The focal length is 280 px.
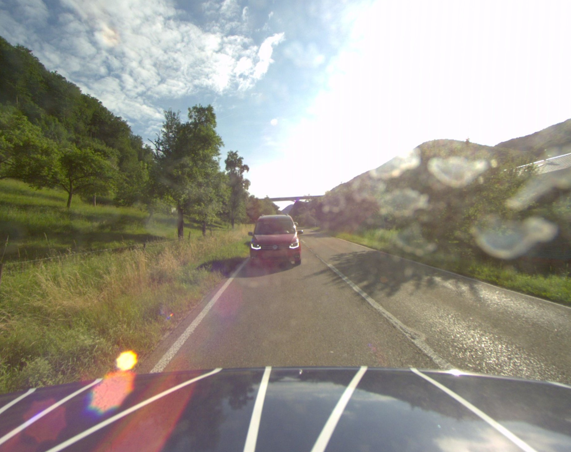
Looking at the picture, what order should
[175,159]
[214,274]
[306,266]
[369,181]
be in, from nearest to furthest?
[214,274] < [306,266] < [175,159] < [369,181]

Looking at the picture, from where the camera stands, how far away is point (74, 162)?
19059 millimetres

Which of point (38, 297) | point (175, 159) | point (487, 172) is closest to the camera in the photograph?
point (38, 297)

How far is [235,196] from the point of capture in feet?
114

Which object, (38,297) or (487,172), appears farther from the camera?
(487,172)

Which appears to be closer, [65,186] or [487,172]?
[487,172]

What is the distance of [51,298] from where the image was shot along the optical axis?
5.18 m

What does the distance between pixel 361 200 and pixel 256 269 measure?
91.7 ft

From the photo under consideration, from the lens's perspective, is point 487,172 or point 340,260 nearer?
point 340,260

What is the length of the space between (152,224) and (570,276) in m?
26.4

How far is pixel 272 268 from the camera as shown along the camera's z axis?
9927 millimetres

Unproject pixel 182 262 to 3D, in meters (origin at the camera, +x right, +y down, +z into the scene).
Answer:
(-3.63, 1.26, 9.61)

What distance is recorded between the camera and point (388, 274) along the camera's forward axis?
829cm

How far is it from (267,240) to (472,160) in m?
12.9

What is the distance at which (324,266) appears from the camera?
10.2 meters

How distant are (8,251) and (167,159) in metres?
7.51

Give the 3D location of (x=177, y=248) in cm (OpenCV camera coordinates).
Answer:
(-535, 110, 1361)

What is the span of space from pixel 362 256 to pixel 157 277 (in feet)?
27.3

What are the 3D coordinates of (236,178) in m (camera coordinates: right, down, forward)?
(-6.14, -5.69, 34.05)

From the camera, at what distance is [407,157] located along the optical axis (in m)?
16.5

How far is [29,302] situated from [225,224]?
39.1 meters

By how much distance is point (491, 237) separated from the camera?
65.2 ft

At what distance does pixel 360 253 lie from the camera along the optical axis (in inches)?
526
